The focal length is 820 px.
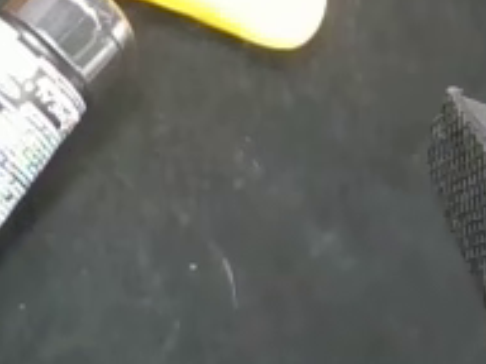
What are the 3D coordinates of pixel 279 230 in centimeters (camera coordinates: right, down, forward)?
(1.2, 1.9, 32.5)

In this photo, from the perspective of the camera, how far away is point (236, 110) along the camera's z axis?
0.333 m

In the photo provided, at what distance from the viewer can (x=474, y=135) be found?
0.120 meters

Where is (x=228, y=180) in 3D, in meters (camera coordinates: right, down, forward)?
(-0.007, -0.001, 0.321)

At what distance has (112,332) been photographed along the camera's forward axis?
28.1 centimetres

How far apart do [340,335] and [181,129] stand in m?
0.098

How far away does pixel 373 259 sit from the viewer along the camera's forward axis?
0.342 m

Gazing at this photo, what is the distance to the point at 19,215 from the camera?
0.909 ft

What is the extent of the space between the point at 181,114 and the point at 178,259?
5.7 cm

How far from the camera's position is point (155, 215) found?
0.302 metres

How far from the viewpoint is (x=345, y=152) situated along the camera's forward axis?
1.154 ft

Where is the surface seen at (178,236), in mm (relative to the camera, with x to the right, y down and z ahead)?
(-25, 20, 304)

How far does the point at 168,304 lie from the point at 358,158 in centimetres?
10.8

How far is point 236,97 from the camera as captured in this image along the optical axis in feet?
1.098

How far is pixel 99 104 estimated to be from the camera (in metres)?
0.305
